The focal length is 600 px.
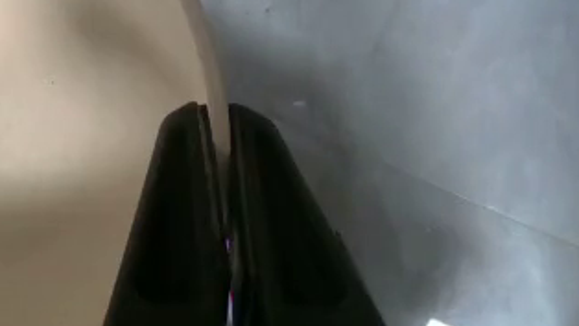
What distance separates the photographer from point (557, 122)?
65.9 centimetres

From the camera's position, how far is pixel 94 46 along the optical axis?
0.496ft

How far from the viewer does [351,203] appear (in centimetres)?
68.8

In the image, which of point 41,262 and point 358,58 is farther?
point 358,58

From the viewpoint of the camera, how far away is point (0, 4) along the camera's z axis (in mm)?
152

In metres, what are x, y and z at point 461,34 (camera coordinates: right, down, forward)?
(0.169, -0.131, 0.649)

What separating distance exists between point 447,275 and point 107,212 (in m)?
0.584

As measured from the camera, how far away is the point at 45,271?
0.159 metres

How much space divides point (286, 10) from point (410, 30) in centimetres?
12.8

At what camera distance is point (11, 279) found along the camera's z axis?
159mm

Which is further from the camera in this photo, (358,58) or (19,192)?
(358,58)

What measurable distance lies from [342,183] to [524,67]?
213 millimetres

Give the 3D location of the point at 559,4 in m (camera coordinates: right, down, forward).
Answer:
(0.255, -0.154, 0.637)

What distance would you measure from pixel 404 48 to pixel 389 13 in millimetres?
39

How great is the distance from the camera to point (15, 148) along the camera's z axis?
0.164 meters

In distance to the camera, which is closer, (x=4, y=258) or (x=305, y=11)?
(x=4, y=258)

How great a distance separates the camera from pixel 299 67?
2.186ft

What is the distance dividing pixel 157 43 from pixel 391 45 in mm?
541

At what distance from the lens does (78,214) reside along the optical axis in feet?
0.529

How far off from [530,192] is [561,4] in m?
0.187

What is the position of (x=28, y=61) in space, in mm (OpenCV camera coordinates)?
(-72, -28, 157)
